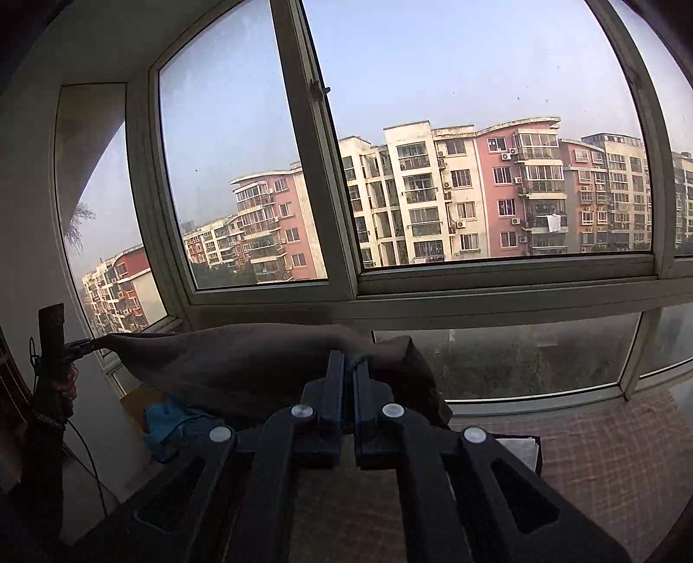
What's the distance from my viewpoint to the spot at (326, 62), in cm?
The camera is 49 cm from the spot at (326, 62).
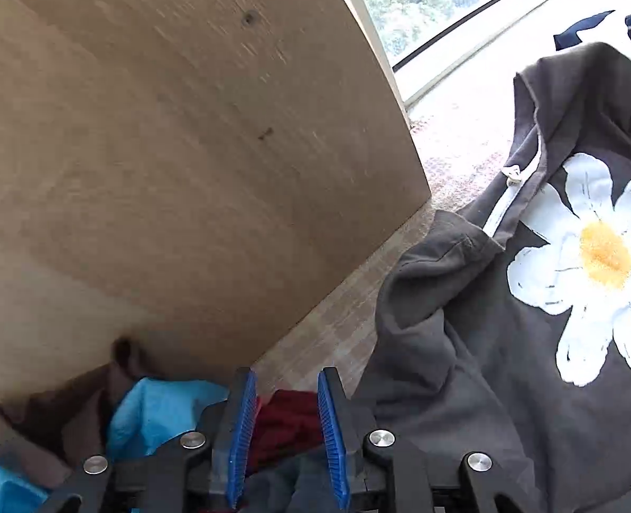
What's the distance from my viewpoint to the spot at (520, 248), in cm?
The camera is 24 cm from the spot at (520, 248).
